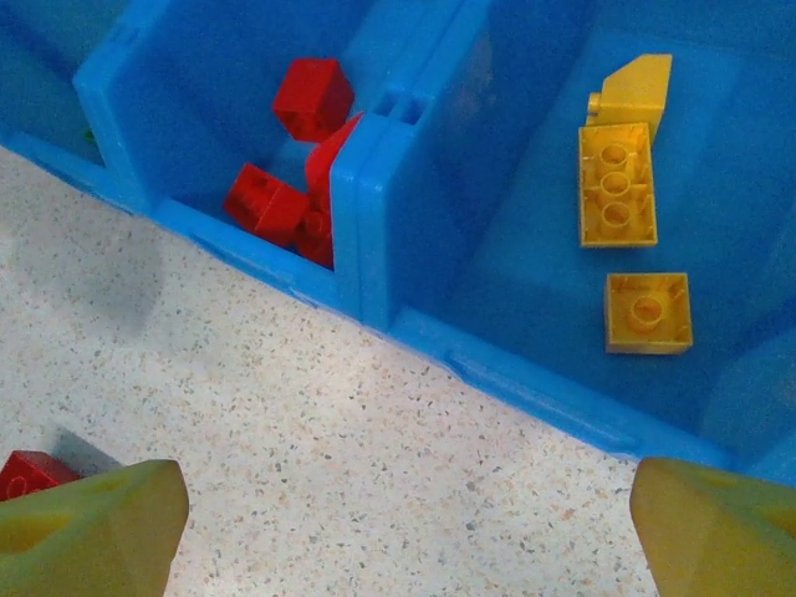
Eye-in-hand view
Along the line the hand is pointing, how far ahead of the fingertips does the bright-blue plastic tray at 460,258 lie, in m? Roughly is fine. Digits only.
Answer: 0.16
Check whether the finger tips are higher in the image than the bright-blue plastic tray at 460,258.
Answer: no
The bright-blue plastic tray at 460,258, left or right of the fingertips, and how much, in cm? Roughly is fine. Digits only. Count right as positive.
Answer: 3
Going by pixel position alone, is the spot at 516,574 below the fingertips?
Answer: yes
